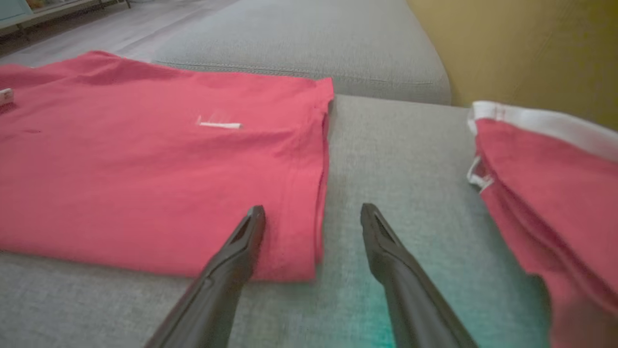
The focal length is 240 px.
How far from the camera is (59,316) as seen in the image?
3.35 inches

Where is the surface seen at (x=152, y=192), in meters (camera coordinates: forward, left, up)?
(0.127, 0.085, 0.001)

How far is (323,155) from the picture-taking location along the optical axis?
0.457 ft

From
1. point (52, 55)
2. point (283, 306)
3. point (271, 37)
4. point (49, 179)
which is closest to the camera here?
point (283, 306)

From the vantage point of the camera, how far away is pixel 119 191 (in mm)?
127

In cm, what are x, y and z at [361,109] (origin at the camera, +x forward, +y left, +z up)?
(21.7, -4.7, 7.7)

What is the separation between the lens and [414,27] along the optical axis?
1.692 ft

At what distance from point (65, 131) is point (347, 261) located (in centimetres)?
22.3

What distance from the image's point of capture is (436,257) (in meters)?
0.111

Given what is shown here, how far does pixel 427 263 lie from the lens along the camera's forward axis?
4.27 inches

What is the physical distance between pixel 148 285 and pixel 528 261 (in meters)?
0.152

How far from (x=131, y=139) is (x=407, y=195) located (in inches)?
7.39

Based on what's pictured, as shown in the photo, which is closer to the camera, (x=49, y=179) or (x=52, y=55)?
(x=49, y=179)

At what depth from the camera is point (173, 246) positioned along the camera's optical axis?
106mm

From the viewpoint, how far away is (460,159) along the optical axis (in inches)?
6.50

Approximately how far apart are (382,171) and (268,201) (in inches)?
2.96

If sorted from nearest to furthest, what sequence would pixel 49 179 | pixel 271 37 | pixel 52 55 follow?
pixel 49 179 < pixel 271 37 < pixel 52 55

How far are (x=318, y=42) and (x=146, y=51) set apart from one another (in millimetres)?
1464

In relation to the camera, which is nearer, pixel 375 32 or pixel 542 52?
pixel 542 52

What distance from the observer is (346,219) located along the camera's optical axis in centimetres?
12.2

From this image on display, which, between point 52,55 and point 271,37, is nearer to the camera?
point 271,37

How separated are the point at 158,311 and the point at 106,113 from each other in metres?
0.190

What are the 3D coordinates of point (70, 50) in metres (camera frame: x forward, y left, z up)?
(1.385, 1.489, 0.891)
